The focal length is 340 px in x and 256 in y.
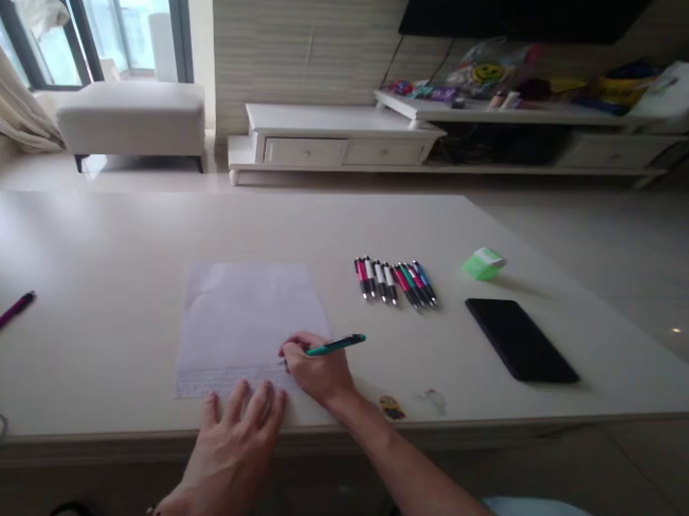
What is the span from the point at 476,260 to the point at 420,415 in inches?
14.71

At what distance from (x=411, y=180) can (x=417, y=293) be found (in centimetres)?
184.4

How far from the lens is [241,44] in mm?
1585

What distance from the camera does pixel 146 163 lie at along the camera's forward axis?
1631 mm

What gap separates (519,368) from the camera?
50.6 centimetres

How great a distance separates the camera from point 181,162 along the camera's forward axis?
168.5 cm

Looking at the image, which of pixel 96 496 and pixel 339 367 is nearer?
pixel 339 367

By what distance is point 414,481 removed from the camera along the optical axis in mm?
286

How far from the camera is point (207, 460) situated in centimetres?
26.0

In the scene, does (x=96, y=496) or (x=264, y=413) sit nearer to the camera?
(x=264, y=413)

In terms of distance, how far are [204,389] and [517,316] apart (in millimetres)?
477

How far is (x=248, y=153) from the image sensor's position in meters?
1.663

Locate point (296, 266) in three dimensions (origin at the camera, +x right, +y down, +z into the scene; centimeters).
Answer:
(-8.6, 2.0, 59.8)

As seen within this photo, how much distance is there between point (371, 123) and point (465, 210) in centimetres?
102.1

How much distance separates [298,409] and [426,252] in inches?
34.61

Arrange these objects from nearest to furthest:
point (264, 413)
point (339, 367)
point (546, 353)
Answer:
point (264, 413) → point (339, 367) → point (546, 353)

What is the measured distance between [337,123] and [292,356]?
5.500 ft

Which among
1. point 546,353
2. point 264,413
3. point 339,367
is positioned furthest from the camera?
point 546,353

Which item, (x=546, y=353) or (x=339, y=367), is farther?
(x=546, y=353)

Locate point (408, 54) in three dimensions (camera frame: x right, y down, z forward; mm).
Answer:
(269, -1294, 1868)

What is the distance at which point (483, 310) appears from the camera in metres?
0.590

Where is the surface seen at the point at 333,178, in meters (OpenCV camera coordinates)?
(-0.083, -0.629, 2.121)

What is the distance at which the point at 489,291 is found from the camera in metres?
0.631
